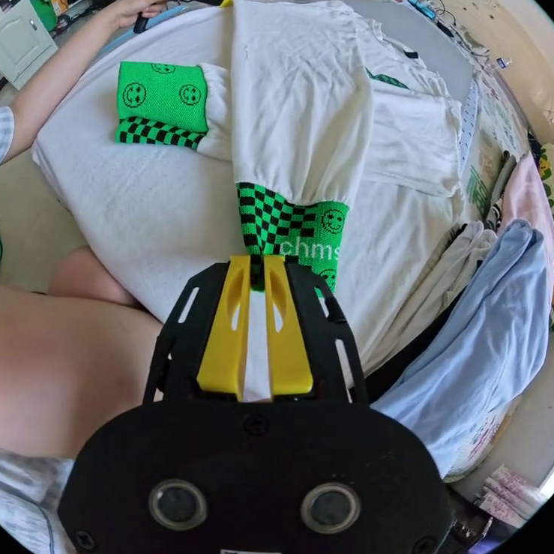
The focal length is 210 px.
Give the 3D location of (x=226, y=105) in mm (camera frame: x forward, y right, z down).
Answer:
(208, -60, -214)

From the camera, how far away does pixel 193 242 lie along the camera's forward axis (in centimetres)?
21.3

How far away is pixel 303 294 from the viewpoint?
93 millimetres

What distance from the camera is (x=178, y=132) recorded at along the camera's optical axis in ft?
0.63

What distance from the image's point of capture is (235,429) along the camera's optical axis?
1.77 inches

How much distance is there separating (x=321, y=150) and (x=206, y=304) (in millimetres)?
242

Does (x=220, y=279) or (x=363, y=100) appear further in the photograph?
(x=363, y=100)

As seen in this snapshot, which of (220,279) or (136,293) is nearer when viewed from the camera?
(220,279)

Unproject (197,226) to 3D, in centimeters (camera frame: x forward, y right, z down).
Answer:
(21.3, -8.5, -5.5)

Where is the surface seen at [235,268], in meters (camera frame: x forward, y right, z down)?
(0.106, -0.021, -0.004)

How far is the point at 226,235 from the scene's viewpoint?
0.22 meters

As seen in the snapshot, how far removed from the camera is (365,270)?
256mm

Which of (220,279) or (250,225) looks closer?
(220,279)

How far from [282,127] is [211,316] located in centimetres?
25.3

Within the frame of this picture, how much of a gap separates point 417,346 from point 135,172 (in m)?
0.43

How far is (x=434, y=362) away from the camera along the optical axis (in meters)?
0.22

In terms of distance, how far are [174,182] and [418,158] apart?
0.37 m

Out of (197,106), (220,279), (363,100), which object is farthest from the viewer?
(363,100)

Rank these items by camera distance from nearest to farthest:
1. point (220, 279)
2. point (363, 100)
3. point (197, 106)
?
point (220, 279)
point (197, 106)
point (363, 100)

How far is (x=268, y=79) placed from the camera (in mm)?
220

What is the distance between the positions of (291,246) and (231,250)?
0.208ft

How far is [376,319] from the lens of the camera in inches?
10.35
